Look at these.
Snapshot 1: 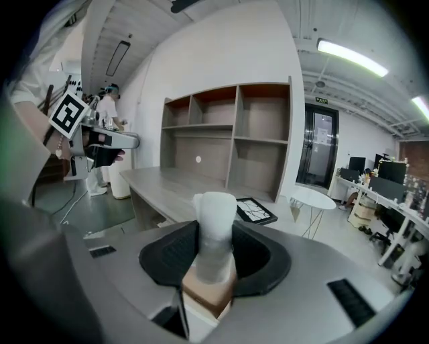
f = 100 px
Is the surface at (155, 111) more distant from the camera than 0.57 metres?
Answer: Yep
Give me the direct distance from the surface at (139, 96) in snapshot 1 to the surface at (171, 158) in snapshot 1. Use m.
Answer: 1.473 metres
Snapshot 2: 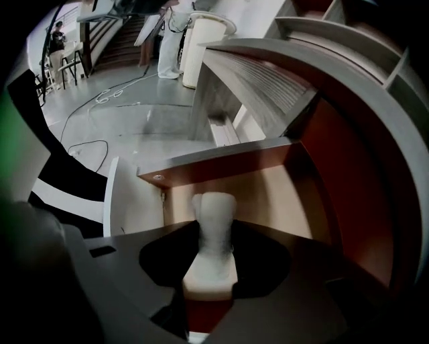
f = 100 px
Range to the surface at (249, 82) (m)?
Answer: 0.126 metres
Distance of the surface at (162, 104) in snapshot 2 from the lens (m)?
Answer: 0.607 metres
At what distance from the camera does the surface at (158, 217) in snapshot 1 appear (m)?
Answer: 0.792 metres
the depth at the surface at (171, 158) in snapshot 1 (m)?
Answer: 0.891 metres
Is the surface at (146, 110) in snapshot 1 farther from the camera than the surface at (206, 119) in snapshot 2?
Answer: Yep
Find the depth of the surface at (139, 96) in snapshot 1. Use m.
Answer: 1.239 metres
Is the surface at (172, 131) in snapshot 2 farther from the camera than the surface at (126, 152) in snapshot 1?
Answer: Nope
